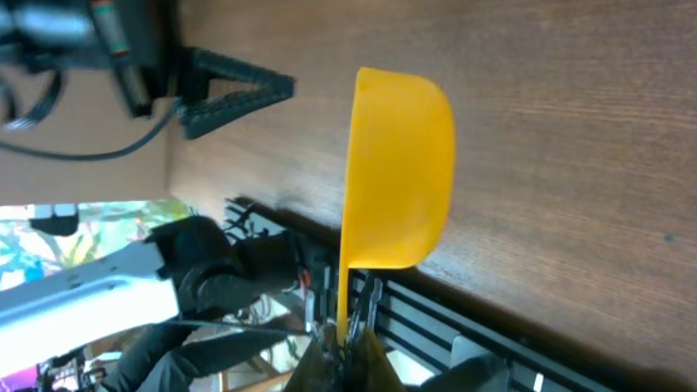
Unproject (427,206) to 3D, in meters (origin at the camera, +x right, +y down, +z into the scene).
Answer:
(0.022, 0.003, 0.111)

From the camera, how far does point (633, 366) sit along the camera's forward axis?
239mm

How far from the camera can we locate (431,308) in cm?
33.1

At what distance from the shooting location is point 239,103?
26.4cm

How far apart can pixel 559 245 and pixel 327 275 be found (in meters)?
0.221

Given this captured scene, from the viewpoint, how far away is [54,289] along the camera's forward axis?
1.044 feet

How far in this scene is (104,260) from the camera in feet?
1.138

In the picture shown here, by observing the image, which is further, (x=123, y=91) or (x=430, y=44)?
(x=430, y=44)

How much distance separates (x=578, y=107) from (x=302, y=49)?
1.067 feet

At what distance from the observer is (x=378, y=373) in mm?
68

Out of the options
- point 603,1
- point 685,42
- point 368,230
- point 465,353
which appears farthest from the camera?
point 465,353

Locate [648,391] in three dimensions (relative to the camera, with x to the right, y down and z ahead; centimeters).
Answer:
(17.4, 11.3, 23.4)

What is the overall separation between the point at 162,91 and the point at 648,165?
0.951 feet

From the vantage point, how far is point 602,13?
0.790ft

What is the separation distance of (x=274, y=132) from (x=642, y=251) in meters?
0.425

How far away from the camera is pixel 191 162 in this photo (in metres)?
0.786

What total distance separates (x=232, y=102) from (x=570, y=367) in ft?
0.890

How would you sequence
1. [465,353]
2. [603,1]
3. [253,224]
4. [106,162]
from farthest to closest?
1. [106,162]
2. [253,224]
3. [465,353]
4. [603,1]

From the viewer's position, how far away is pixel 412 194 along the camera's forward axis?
109 mm

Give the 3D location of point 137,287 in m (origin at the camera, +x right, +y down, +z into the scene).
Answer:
(-0.173, 0.075, 0.334)

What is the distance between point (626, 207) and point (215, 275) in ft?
1.039

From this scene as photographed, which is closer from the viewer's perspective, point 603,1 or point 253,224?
point 603,1

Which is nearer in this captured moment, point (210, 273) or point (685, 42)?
point (685, 42)
